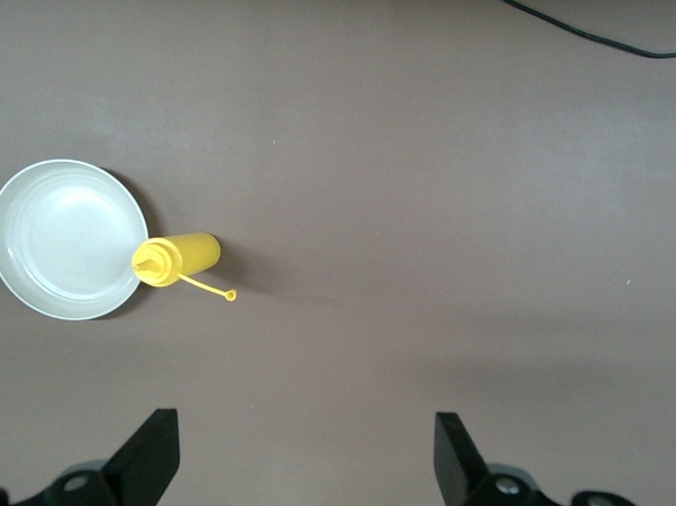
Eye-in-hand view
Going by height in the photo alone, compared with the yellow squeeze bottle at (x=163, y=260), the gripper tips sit lower.
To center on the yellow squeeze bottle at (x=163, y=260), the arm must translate left.
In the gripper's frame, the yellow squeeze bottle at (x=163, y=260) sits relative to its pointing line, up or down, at 3.2 cm up.
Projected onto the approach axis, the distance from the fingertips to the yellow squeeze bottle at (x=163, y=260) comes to 25.3 cm.
